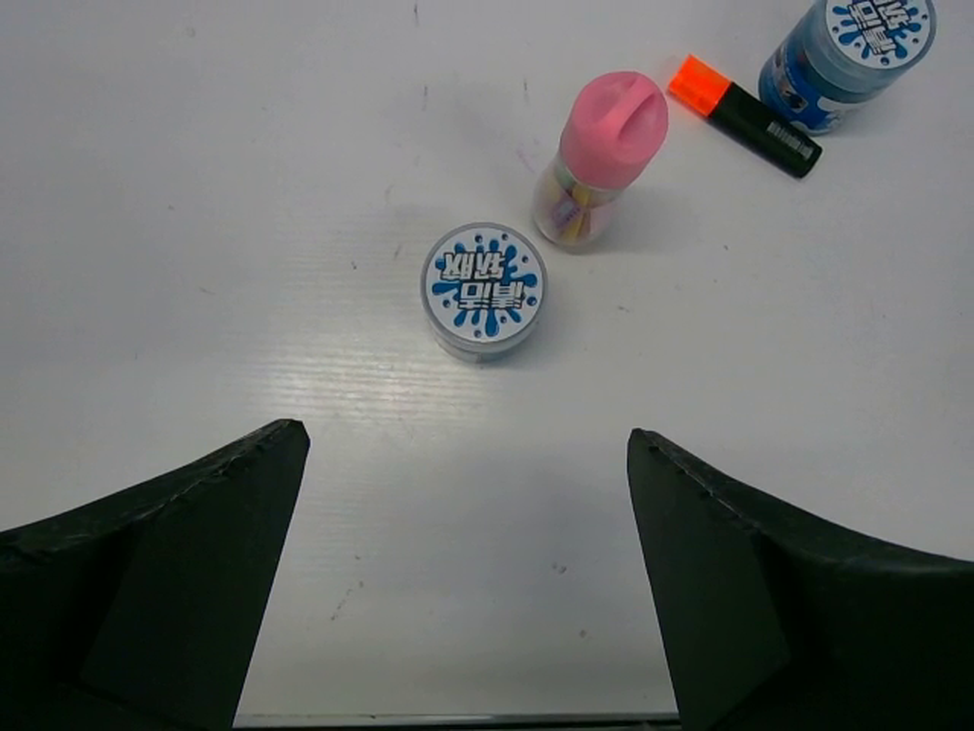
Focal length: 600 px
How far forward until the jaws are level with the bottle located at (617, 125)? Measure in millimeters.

148

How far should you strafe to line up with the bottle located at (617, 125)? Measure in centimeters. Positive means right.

5.7

